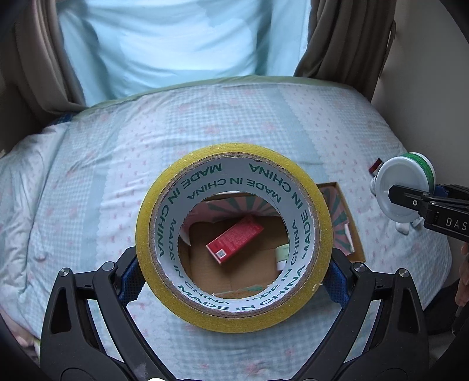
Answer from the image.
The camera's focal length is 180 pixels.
1. Please work out how wide the red box @ column 223, row 246 is. Measure in millimeters. Just the number.
41
2. What depth would a depth sensor at the camera report for the cardboard box @ column 248, row 273? Measure in millimeters. Just the number.
309
3. Of the red box @ column 223, row 246 and the yellow tape roll @ column 249, row 168, which one is farther from the camera?
red box
